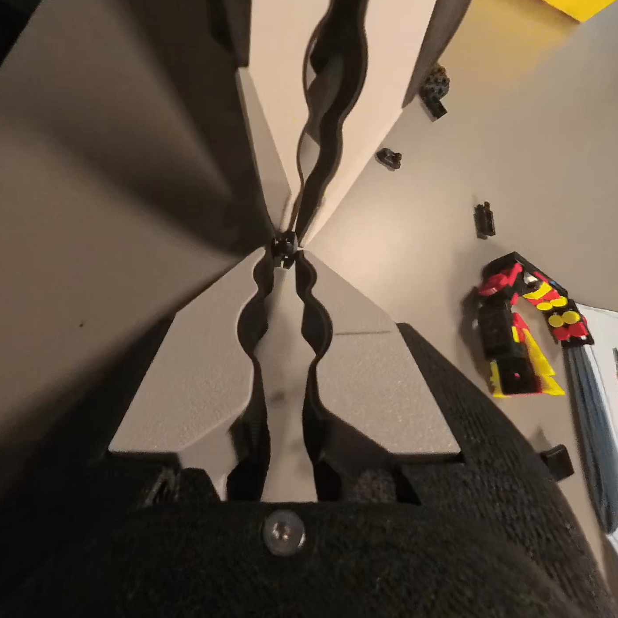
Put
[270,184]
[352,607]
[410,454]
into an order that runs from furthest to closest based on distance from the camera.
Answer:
1. [270,184]
2. [410,454]
3. [352,607]

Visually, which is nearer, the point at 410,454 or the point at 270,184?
the point at 410,454

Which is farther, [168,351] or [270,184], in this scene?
[270,184]

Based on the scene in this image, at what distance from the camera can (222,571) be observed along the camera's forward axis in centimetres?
4.8

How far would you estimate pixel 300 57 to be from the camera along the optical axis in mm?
110

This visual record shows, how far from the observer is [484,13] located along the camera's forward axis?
0.290 metres

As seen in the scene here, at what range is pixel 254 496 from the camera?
13.4 cm

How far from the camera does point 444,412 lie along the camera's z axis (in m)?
0.075

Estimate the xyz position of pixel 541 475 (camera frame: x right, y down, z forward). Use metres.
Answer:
(0.039, 0.028, 0.066)

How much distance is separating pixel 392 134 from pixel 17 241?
194mm

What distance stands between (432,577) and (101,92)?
0.590ft

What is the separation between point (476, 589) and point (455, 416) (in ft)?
0.099

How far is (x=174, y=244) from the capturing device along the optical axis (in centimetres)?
13.7

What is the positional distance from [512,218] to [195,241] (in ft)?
0.706

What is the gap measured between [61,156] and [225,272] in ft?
0.242

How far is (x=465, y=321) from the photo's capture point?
205mm

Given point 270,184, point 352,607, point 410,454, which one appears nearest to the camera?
point 352,607

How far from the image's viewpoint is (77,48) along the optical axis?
13.2 cm

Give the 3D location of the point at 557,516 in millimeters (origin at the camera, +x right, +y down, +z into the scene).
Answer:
(38, 32, 60)

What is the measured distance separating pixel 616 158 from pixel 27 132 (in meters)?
0.454

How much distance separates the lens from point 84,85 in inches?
5.14

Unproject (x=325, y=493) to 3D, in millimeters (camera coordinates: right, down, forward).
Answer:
(5, 72, 147)
